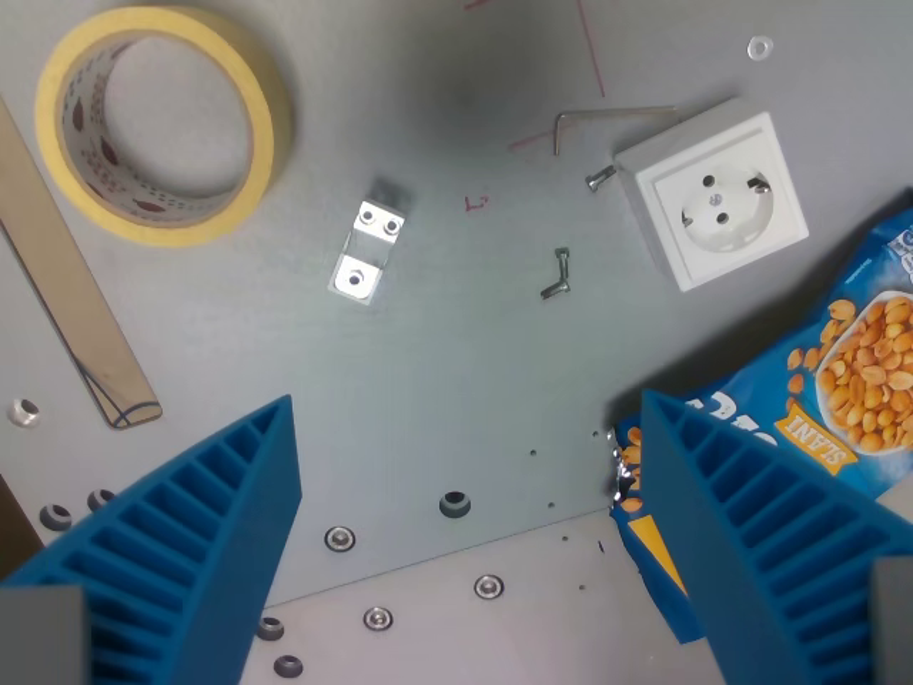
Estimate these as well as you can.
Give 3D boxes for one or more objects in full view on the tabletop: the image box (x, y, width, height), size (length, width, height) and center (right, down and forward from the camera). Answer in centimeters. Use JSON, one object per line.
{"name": "yellow masking tape roll", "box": [36, 7, 256, 240], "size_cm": [9.9, 9.4, 5.4], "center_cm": [-12.4, -9.6, 38.6]}
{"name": "white power socket", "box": [615, 98, 192, 193], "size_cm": [6.4, 6.4, 5.0], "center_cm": [11.4, -6.9, 39.8]}
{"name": "metal bracket", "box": [328, 200, 77, 105], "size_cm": [5.0, 2.2, 3.3], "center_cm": [-4.3, -4.6, 41.6]}

